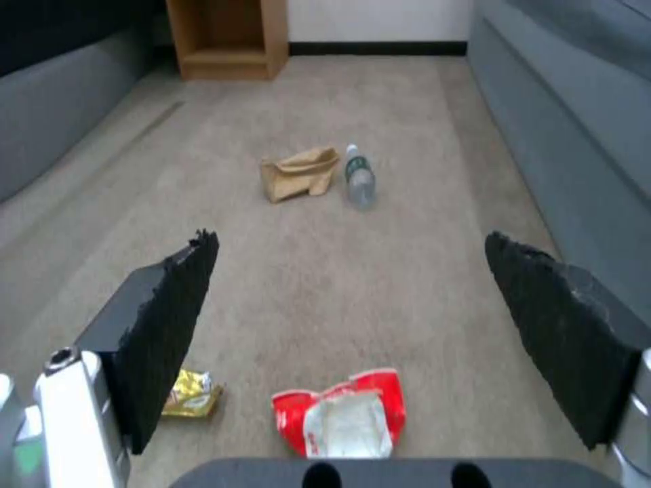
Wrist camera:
additional distance pixel (231, 85) beyond pixel (122, 161) (millimeters): 413
pixel of the red-and-white crumpled wrapper: (341, 421)
pixel (154, 382) vs pixel (100, 59) farther: pixel (100, 59)
